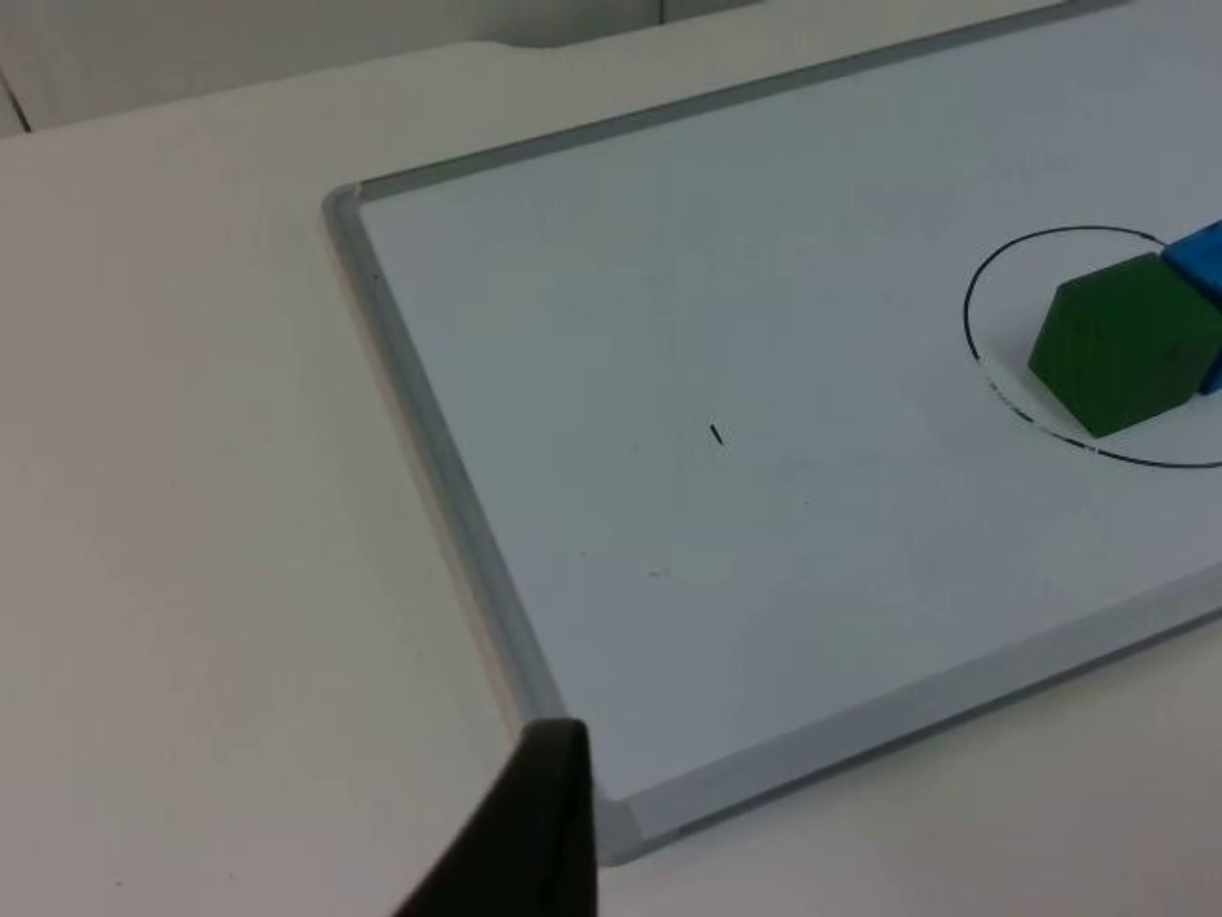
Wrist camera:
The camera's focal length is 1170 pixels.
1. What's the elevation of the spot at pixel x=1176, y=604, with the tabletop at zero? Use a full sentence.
Measured up from the tabletop, the spot at pixel x=1176, y=604 is at 0.000 meters.
